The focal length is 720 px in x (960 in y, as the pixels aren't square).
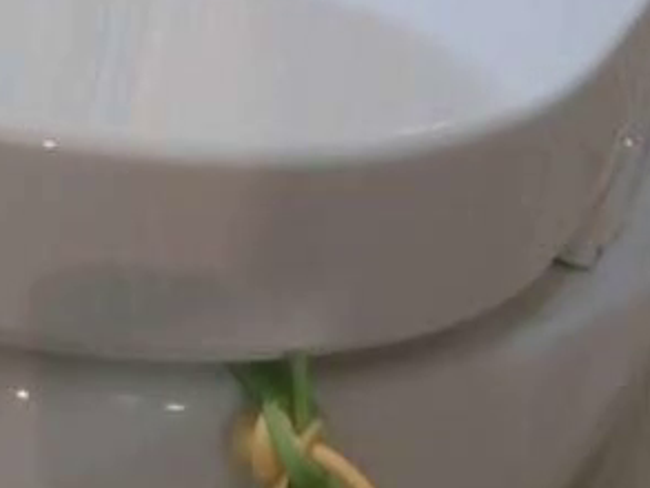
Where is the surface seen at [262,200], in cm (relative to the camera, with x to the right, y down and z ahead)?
(-1.4, -0.7, 17.9)

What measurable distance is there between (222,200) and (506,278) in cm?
13.4

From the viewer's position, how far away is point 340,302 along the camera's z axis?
20.5 centimetres

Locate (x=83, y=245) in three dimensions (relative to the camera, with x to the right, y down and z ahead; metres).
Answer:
(-0.052, 0.001, 0.167)

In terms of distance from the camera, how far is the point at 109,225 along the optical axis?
0.548 feet

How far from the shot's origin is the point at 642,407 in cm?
73.6

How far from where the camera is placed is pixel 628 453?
74.4 cm

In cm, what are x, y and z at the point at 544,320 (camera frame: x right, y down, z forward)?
(10.9, 2.8, 34.5)

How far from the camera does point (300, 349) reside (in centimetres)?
20.2

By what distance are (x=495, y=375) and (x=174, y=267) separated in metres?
0.171

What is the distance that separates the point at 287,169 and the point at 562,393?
24.3cm

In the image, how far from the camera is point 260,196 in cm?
17.8

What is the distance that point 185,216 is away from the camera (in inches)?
6.75

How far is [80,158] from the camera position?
0.528ft

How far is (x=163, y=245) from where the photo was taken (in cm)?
17.3
